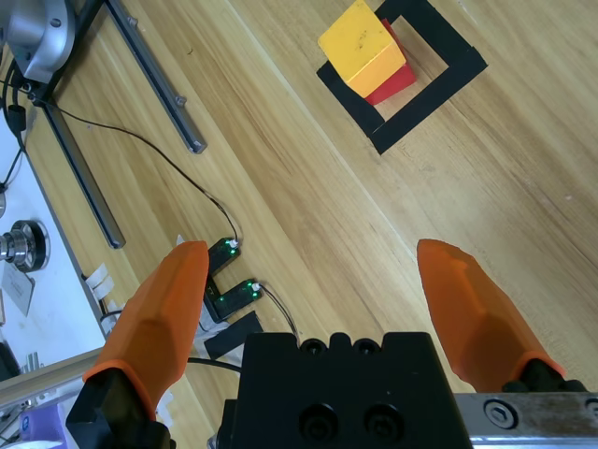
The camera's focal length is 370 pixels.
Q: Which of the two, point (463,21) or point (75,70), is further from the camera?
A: point (75,70)
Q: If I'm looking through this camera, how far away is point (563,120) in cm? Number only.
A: 25.1
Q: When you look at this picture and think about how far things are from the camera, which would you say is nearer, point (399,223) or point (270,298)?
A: point (399,223)
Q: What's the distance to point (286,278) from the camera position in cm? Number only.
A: 36.9
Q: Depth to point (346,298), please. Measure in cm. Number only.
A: 33.9
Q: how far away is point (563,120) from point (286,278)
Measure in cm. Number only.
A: 26.1
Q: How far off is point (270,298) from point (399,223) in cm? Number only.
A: 15.5
